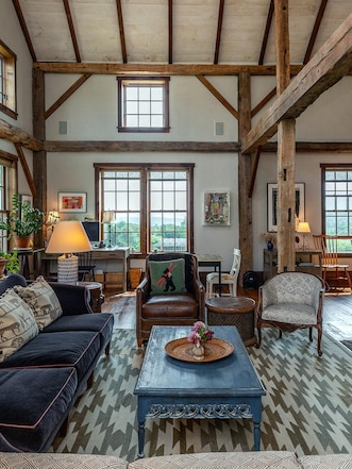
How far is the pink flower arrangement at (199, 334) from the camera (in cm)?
283.2
